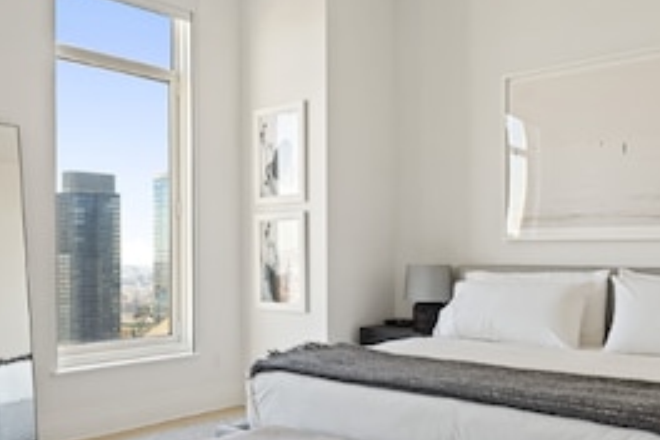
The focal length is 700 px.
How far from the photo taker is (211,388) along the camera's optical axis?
487cm

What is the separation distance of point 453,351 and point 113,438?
7.08 feet

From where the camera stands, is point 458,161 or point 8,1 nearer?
point 8,1

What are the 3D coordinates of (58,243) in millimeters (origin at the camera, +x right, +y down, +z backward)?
(-1653, 153, -4174)

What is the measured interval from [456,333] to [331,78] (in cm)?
186

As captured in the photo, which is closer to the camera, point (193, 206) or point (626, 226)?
point (626, 226)

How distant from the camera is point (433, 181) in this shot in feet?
16.1

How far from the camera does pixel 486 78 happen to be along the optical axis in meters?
4.68

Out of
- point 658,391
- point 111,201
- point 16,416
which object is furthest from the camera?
point 111,201

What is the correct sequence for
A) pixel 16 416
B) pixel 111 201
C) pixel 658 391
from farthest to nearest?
pixel 111 201
pixel 16 416
pixel 658 391

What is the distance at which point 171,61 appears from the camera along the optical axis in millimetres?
4937

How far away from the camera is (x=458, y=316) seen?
3961mm

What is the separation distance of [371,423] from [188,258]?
2638 mm

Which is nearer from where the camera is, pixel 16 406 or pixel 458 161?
pixel 16 406

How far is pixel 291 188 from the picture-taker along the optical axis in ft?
15.8

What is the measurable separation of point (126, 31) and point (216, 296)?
6.23ft

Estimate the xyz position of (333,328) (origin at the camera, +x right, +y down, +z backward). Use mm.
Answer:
(15, 732, -4606)

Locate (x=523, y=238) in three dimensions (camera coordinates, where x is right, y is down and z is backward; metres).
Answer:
(1.20, 0.13, -4.43)

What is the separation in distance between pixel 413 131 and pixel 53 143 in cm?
241

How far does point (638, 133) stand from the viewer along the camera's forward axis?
4002 mm

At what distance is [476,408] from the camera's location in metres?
2.29

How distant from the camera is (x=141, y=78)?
4.75 metres

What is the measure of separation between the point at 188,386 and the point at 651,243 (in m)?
3.03
